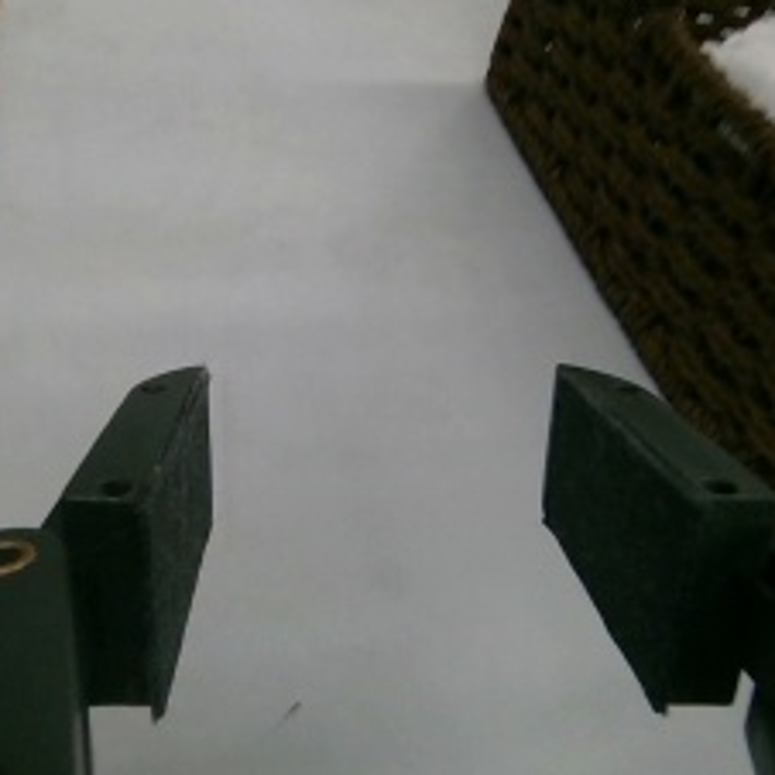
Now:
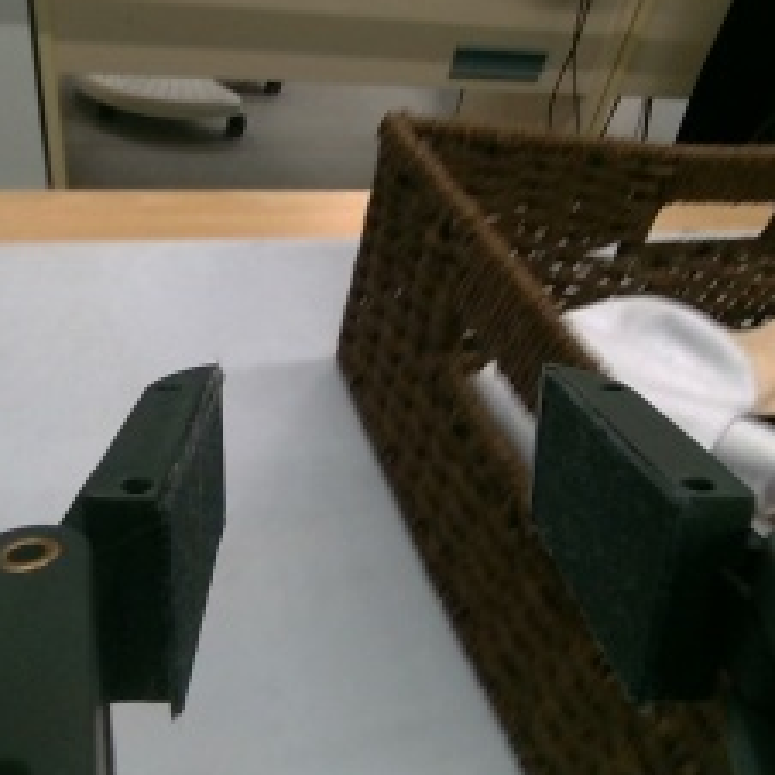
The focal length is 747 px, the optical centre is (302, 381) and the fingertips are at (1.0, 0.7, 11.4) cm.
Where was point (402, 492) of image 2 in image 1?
[571, 208]
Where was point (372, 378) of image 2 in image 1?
[538, 87]
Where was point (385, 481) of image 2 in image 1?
[546, 202]
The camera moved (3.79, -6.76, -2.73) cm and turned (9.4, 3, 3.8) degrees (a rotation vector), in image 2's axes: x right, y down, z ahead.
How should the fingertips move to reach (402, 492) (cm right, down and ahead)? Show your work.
Match in image 1: (571, 208)
Lens distortion: small
With the camera's turn undone = (571, 208) rotated by (-9.4, -3, -3.8) degrees = (514, 320)
Disparity in y = 320 - 492 = -172 px
Pixels from centre = 320 - 381 = -61 px
Depth = (focal length * move down - pixels from centre * move ahead) / disparity = (747 * (-6.76) - (-61) * (-2.73)) / (-172) = (-5049.72 - 166.53) / (-172) = -5216.25 / (-172) = 30.3 cm
Right of the camera = (x - centre x) * depth / focal length = (402 - 302) * 30.3 / 747 = 4.1 cm
Down from the camera = (y - centre y) * depth / focal length = (492 - 381) * 30.3 / 747 = 4.5 cm
From the fingertips = (right, down, depth) - fingertips = (4.1, 4.5, 30.3) - (1.0, 0.7, 11.4) = (3.1, 3.8, 18.9) cm
Between the fingers? no
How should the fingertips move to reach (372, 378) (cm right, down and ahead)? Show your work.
Match in image 1: (538, 87)
Lens distortion: small
With the camera's turn undone = (538, 87) rotated by (-9.4, -3, -3.8) degrees = (470, 212)
Disparity in y = 212 - 378 = -166 px
Pixels from centre = 212 - 381 = -169 px
Depth = (focal length * move down - pixels from centre * move ahead) / disparity = (747 * (-6.76) - (-169) * (-2.73)) / (-166) = (-5049.72 - 461.37) / (-166) = -5511.09 / (-166) = 33.2 cm
Right of the camera = (x - centre x) * depth / focal length = (372 - 302) * 33.2 / 747 = 3.1 cm
Down from the camera = (y - centre y) * depth / focal length = (378 - 381) * 33.2 / 747 = -0.1 cm
From the fingertips = (right, down, depth) - fingertips = (3.1, -0.1, 33.2) - (1.0, 0.7, 11.4) = (2.1, -0.8, 21.8) cm
Between the fingers? no
